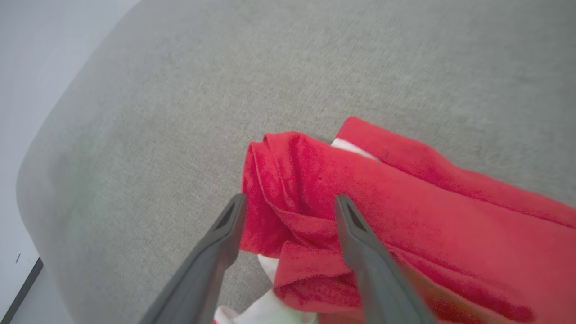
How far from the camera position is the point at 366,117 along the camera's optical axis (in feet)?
0.50

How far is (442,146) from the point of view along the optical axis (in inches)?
5.08

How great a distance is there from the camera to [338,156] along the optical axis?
11.4 centimetres

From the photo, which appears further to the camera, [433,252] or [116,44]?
[116,44]

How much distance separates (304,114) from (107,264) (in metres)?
0.22

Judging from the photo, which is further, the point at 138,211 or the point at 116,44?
the point at 116,44

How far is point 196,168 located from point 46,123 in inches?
15.13

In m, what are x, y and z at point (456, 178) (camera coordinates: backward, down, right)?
(-0.108, 0.008, 0.083)

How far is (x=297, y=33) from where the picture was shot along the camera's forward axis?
212 millimetres

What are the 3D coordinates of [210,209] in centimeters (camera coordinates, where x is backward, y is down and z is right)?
(-16.9, 3.5, -5.8)

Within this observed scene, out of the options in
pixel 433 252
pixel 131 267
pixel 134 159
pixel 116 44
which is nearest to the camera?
pixel 433 252

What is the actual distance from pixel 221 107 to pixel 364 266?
176 mm

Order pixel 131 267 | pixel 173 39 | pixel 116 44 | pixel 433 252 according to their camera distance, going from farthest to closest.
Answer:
pixel 116 44, pixel 173 39, pixel 131 267, pixel 433 252

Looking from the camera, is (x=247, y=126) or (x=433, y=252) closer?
(x=433, y=252)

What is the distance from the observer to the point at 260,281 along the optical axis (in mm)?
138

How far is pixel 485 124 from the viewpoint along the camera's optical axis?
0.13m

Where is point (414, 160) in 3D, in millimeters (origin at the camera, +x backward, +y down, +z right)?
(-115, -1, 66)

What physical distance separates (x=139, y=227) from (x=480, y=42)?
0.986ft

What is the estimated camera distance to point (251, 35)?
234 millimetres

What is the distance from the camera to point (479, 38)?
152 millimetres

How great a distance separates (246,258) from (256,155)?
2.84 inches

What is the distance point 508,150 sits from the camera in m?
0.12

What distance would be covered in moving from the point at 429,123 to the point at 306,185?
0.288ft
